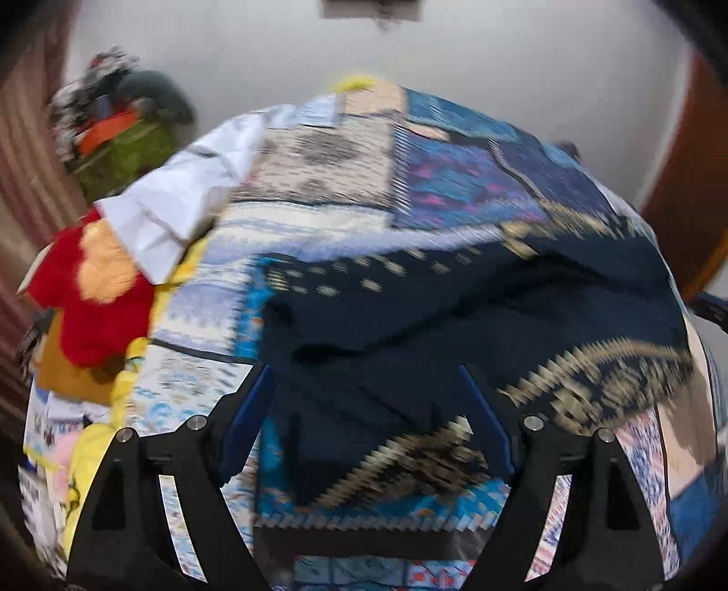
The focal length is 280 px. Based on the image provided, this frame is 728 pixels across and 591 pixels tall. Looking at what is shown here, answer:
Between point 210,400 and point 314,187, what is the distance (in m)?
0.307

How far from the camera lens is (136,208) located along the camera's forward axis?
12.23 inches

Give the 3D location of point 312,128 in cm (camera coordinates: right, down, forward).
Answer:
(-9.6, -30.0, 44.2)

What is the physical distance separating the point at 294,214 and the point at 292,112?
1.066 feet

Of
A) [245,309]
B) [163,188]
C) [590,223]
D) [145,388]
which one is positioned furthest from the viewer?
[163,188]

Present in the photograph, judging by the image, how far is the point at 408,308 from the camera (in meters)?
0.226

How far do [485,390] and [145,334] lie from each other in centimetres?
36.8

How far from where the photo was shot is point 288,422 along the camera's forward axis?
0.195m

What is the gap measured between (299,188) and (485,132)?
416mm

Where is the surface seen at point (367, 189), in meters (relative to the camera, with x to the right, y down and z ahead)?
(0.004, -0.147, 0.383)

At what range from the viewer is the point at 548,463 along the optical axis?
0.051m

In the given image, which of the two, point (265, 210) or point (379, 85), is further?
point (379, 85)

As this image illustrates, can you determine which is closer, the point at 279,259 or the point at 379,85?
the point at 279,259

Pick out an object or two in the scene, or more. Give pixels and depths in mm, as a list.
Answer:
- white cloth (181, 200): 353 mm
- patchwork bedcover (364, 181): 391 mm

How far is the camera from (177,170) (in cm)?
38.5

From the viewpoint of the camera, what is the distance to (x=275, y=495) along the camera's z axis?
16.8 centimetres

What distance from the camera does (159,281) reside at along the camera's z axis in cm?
29.8

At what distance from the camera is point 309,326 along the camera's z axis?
22.7 centimetres
